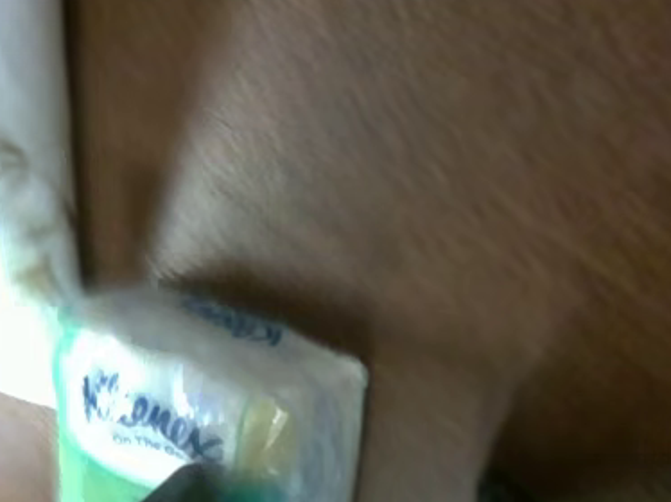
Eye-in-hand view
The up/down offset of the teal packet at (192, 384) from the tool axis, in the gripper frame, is 0.02 m up.
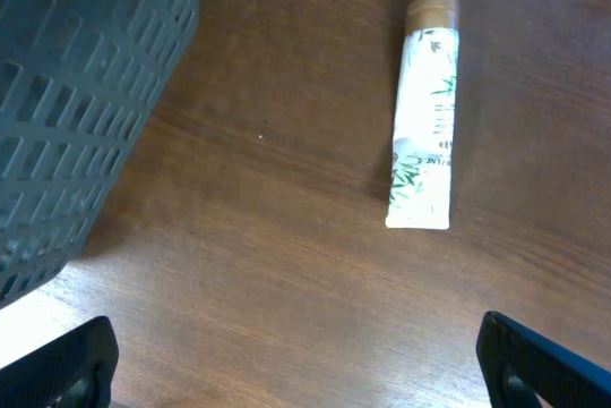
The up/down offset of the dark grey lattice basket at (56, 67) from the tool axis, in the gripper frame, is 0.05 m up.
